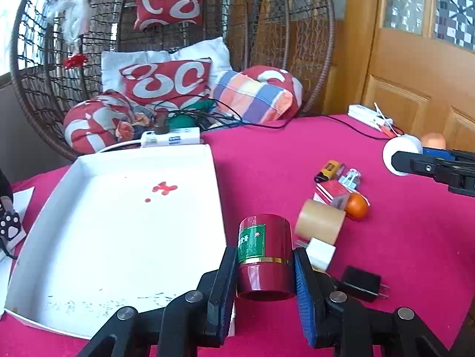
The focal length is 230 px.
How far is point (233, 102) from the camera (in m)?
0.67
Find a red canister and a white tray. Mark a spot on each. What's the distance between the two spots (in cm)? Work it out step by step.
Red canister: at (265, 234), depth ≈ 10.9 cm
White tray: at (100, 249), depth ≈ 22.1 cm
Difference across the image ≈ 20.3 cm
Depth difference = 22.1 − 10.9 = 11.2 cm
Straight-line distance = √(difference across the image² + depth difference²) = √(20.3² + 11.2²) = 23.2 cm
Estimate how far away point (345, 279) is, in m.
0.21
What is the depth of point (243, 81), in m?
0.67
